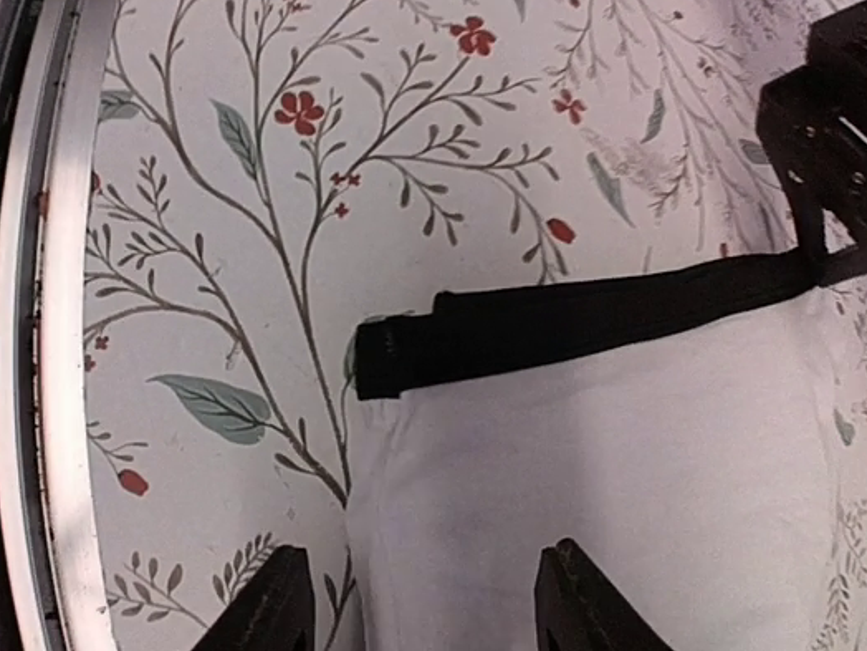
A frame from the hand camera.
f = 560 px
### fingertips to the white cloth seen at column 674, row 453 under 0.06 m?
No.

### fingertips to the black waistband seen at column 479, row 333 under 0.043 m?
No.

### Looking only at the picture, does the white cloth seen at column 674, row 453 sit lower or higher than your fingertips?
Higher.

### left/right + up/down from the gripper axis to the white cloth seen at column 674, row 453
Right 0.085 m and down 0.038 m.

